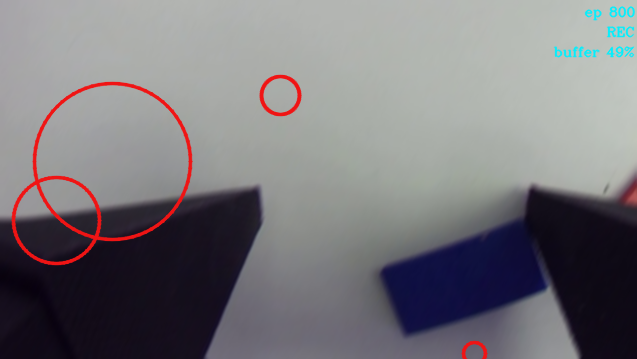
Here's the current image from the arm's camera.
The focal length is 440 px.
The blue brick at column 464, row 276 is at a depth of eleven centimetres.
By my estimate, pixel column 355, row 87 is thirteen centimetres from the camera.
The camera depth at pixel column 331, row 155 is thirteen centimetres.
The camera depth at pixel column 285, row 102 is thirteen centimetres.
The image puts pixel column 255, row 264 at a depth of fourteen centimetres.
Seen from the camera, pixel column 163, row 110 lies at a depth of fifteen centimetres.
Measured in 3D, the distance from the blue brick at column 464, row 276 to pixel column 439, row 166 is three centimetres.
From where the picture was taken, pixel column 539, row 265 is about eleven centimetres away.
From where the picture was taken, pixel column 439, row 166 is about twelve centimetres away.
